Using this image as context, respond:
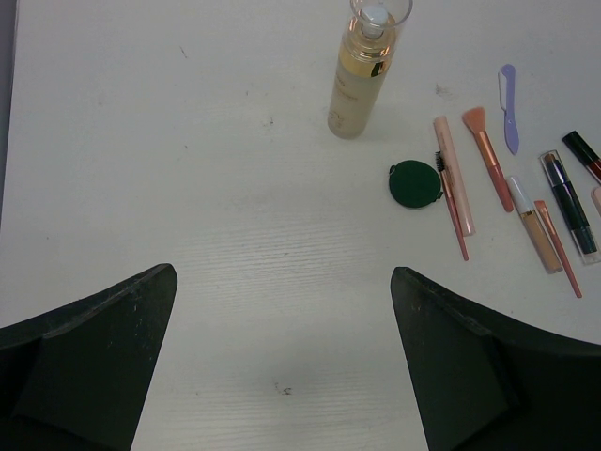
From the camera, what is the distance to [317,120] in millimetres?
397

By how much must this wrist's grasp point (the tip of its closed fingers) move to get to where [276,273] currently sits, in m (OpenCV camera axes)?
(-0.014, 0.025, 0.214)

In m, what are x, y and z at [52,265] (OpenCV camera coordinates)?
(-0.247, 0.034, 0.366)

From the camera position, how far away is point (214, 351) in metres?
0.349

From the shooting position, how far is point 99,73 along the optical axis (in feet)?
1.346

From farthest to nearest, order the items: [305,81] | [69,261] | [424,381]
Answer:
[305,81] > [69,261] > [424,381]

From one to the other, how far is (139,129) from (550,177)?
0.439 m

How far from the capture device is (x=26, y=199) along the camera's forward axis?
380 mm

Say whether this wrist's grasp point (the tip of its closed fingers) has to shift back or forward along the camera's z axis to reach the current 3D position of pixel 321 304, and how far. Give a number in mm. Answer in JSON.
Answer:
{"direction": "forward", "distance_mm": 208}

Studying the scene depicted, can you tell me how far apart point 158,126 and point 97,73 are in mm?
100

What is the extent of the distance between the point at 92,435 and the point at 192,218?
297 mm

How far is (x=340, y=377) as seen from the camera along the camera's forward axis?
1.130ft

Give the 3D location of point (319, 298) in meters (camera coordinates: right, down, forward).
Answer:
(0.023, 0.065, 0.359)

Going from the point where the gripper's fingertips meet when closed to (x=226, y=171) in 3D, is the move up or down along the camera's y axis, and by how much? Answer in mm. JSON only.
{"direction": "up", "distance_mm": 80}

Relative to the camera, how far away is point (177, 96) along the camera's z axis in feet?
1.324

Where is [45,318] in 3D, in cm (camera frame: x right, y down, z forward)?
(-6.2, 2.2, 8.9)

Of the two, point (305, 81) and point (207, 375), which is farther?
point (305, 81)

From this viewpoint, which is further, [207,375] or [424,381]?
[207,375]

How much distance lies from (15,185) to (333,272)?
0.347 metres

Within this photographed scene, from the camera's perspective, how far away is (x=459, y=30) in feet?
1.377

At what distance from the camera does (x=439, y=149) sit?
0.390 metres

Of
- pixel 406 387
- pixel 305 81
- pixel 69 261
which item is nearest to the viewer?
pixel 406 387

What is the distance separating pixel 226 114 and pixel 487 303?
333 millimetres

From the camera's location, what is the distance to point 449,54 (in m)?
0.413

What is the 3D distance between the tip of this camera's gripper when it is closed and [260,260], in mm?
220

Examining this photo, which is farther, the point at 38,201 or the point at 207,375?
the point at 38,201

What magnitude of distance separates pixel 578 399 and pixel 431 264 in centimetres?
32.6
